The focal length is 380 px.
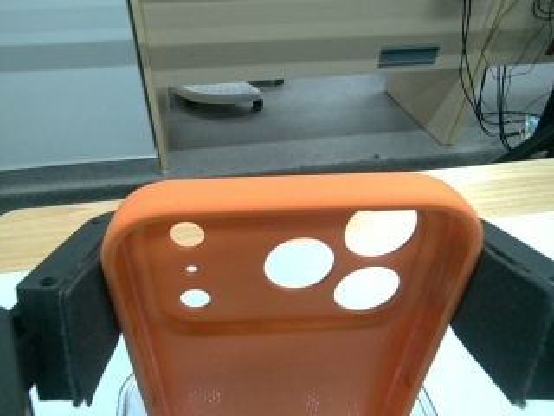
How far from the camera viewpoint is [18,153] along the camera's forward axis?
123.6 cm

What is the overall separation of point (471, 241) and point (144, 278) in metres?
0.069

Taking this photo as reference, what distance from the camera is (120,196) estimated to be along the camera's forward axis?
4.242 feet

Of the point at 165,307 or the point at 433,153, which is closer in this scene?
the point at 165,307

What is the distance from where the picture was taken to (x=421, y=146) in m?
1.645

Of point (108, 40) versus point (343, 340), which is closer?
point (343, 340)

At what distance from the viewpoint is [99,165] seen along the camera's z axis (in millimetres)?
1336

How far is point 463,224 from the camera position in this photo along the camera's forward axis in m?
0.078

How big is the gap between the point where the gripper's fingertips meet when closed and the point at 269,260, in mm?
154

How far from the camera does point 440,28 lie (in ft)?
4.325

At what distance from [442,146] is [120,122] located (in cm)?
129.9

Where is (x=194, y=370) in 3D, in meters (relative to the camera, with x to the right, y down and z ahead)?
(-0.022, 0.043, 0.098)

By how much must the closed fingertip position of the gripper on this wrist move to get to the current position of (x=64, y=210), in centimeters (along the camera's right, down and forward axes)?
(-19.0, -0.4, 20.6)

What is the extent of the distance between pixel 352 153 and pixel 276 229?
1547mm

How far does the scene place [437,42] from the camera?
4.436ft

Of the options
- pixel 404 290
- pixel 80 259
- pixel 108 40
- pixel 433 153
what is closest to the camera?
pixel 80 259

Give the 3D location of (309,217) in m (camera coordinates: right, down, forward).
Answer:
(0.006, 0.002, 0.077)

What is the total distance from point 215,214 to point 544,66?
1.849m

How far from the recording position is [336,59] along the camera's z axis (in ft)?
4.334

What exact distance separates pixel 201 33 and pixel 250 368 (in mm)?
1236

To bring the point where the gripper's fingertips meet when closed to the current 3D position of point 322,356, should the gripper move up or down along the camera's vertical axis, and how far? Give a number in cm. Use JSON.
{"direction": "down", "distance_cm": 3.3}

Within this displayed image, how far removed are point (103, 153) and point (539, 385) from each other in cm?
143.3

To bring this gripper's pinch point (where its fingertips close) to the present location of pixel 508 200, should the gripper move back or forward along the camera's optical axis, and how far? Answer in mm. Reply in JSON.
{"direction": "forward", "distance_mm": 254}

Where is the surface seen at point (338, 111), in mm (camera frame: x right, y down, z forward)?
(294, -468, 1857)

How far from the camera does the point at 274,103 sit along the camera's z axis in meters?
1.901

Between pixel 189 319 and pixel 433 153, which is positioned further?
pixel 433 153

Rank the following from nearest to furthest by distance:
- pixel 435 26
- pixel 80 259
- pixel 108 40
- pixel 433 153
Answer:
pixel 80 259
pixel 108 40
pixel 435 26
pixel 433 153
